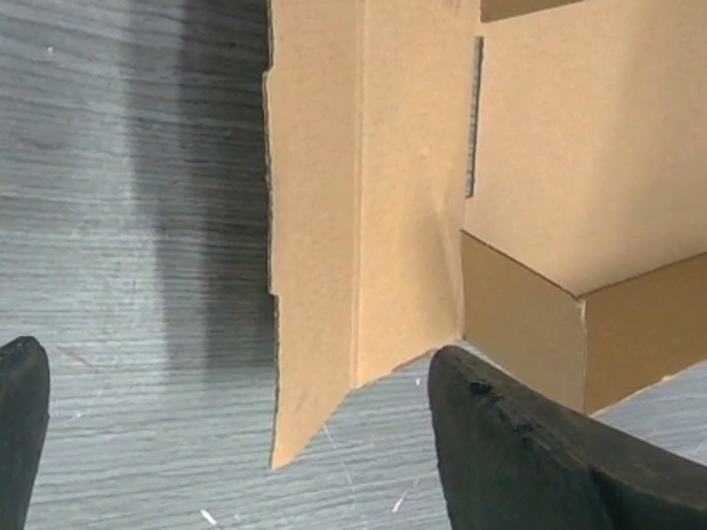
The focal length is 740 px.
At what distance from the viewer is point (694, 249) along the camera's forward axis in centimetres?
40.7

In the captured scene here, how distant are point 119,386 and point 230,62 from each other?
0.344 feet

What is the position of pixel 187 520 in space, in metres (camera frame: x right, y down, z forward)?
(-0.058, 0.090, 0.254)

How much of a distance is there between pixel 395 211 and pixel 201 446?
105 mm

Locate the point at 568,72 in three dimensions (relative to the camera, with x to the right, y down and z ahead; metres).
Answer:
(0.085, -0.077, 0.311)

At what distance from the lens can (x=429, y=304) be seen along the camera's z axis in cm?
29.1

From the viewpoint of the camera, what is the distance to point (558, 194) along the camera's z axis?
0.327 meters

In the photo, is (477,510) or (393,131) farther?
(393,131)

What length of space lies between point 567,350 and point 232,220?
0.123 metres

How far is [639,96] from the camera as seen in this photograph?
346 millimetres

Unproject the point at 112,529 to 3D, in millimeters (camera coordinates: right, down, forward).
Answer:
(-80, 88, 236)

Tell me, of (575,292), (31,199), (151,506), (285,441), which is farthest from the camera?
(575,292)

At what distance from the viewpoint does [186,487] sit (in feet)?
0.821

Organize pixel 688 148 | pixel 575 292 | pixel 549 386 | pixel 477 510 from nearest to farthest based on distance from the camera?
1. pixel 477 510
2. pixel 549 386
3. pixel 575 292
4. pixel 688 148

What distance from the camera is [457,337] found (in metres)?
0.311

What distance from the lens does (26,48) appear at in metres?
0.180

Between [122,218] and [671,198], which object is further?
[671,198]

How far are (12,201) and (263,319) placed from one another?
9.4cm

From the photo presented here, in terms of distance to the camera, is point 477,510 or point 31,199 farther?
point 31,199

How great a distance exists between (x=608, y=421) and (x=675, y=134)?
15.0cm

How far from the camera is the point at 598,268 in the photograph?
36.1 cm

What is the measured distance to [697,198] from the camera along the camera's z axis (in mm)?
398

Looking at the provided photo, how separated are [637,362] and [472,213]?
0.098 meters
